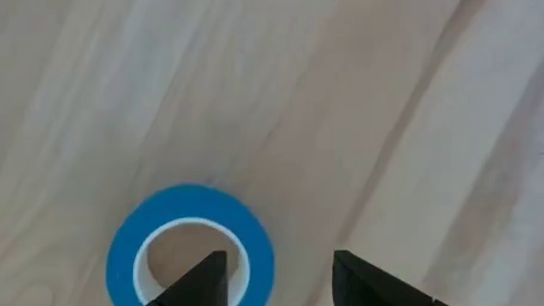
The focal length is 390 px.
The gripper is lined up with the blue tape once it moves 3.2 centimeters to the left and 0.5 centimeters up.
Only counting the approach direction, the blue tape is forward of the fingertip plane by 3.5 centimeters.
